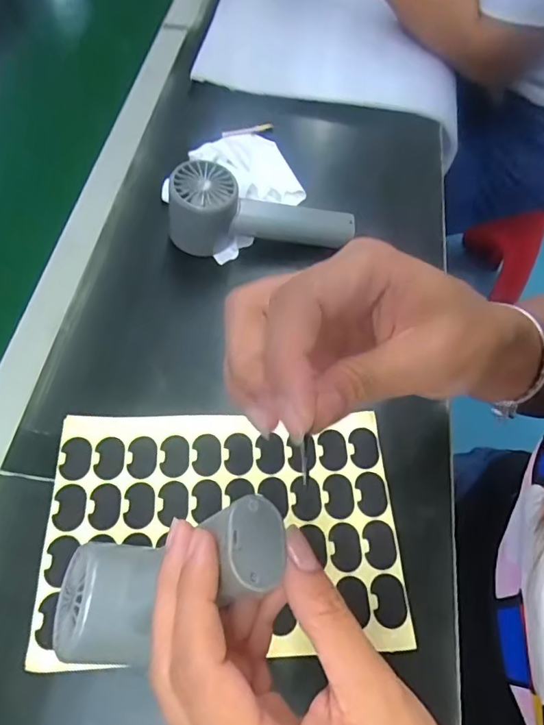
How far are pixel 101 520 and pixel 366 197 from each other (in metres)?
0.431

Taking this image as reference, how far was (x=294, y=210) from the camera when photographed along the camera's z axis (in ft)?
1.349

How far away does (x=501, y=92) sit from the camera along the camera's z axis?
58.9 cm

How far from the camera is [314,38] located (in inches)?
24.80

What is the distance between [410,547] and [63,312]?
0.314 metres

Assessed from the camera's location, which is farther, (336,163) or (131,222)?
(336,163)

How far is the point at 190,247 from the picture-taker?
0.422 metres

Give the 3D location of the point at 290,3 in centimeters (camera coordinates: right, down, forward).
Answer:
(2.2, -43.5, 59.5)

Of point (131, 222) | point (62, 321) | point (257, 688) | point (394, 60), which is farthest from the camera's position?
point (394, 60)

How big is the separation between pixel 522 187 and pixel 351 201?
34.0cm

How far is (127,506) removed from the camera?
32.0cm

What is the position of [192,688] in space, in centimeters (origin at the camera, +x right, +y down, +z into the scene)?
(-2.3, 9.4, 14.3)

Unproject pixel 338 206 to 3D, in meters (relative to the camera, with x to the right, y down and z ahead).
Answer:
(0.078, -0.183, 0.577)

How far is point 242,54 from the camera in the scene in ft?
2.368

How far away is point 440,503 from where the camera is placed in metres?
0.322

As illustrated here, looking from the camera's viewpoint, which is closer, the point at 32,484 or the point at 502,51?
the point at 32,484

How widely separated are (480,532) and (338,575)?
0.522 feet

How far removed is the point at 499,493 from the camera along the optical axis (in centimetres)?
39.6

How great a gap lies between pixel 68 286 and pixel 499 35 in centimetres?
50.0

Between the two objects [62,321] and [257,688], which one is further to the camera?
[62,321]

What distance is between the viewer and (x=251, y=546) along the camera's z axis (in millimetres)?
173

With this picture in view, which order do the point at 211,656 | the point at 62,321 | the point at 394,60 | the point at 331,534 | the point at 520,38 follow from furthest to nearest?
the point at 394,60 → the point at 520,38 → the point at 62,321 → the point at 331,534 → the point at 211,656

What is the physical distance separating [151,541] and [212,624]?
0.563 ft
